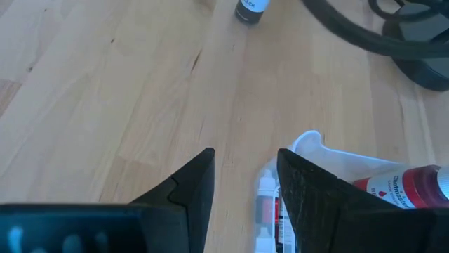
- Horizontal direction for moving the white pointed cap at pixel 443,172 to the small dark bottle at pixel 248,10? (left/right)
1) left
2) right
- 1
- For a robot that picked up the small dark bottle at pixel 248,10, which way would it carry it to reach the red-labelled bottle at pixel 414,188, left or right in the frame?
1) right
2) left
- 1
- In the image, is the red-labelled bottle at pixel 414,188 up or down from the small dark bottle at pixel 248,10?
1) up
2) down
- 2
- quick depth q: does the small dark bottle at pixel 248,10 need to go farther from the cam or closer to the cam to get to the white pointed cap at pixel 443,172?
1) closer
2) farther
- 1
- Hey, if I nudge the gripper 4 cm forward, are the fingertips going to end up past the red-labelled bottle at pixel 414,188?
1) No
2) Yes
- 1
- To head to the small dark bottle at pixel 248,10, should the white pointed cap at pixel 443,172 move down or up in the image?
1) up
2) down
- 1
